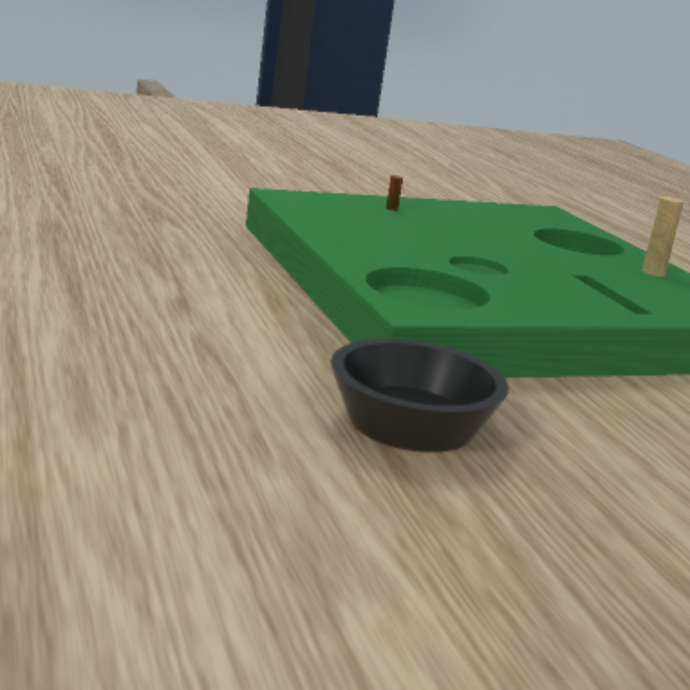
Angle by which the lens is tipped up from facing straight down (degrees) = 69
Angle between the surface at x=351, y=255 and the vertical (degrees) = 90
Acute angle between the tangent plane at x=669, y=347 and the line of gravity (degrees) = 0
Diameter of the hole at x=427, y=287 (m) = 0.049
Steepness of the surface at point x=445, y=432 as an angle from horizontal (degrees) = 64
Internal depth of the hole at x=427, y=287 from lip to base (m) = 0.008
